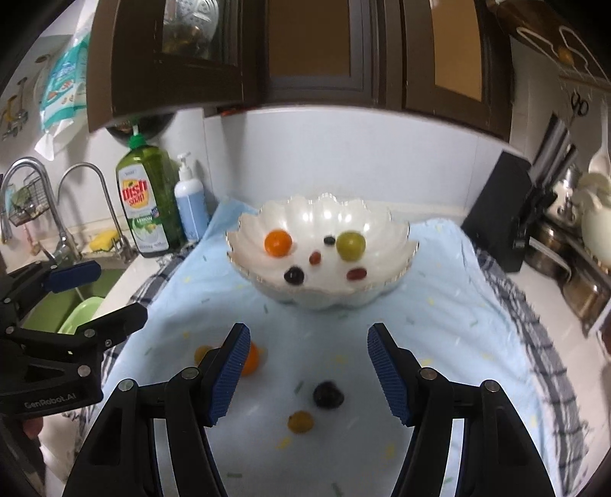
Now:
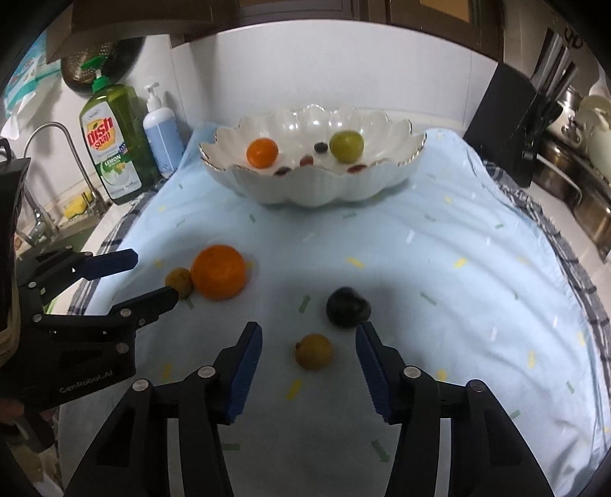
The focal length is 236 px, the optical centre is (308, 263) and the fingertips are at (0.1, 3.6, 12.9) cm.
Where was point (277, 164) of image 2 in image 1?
[291, 254]
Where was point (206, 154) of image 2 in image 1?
[231, 245]
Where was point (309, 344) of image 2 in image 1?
[298, 417]
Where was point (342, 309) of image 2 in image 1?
[323, 397]
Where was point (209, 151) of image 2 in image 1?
[233, 241]
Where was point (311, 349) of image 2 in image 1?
[299, 420]
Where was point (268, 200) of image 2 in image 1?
[279, 298]
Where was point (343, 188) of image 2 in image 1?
[339, 301]
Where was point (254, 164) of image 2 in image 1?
[270, 254]
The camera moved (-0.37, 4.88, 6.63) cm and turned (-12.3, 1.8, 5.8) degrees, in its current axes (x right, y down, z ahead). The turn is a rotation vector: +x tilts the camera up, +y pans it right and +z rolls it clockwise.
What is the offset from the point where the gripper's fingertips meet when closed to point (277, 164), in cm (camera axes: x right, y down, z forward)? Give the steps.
Match in image 1: (291, 254)
Lens distortion: too large to triangulate
Depth ≈ 31.9 cm
Right of the camera ≈ -4.5 cm
Down from the camera ≈ -14.3 cm
From the fingertips = (right, down, depth) - fingertips = (-4.5, -14.3, 31.9) - (0.1, 3.6, 12.9) = (-4.6, -17.9, 19.0) cm
If I closed now, would that point be between the fingertips? no
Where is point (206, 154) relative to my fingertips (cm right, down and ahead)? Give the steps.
Match in image 1: (231, 245)
Lens distortion: too large to triangulate
Depth ≈ 24.4 cm
Right of the camera ≈ -12.4 cm
Down from the camera ≈ -13.1 cm
From the fingertips = (right, down, depth) - fingertips = (-12.4, -13.1, 24.4) - (0.1, 3.6, 12.9) = (-12.5, -16.7, 11.5) cm
If I closed now, would that point be between the fingertips? no
